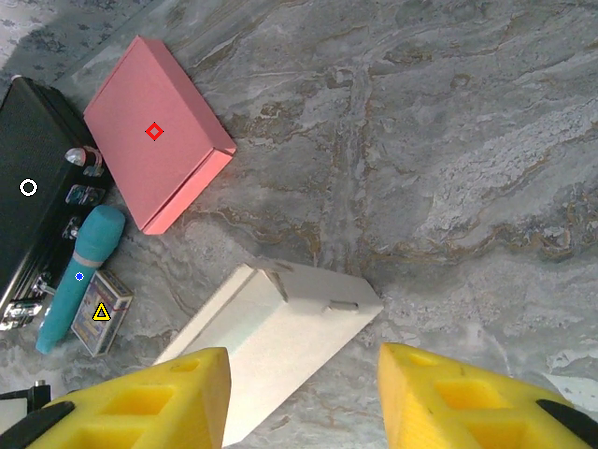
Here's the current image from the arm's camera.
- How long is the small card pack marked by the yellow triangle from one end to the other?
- 9.3 centimeters
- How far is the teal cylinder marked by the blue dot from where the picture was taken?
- 44.4 centimeters
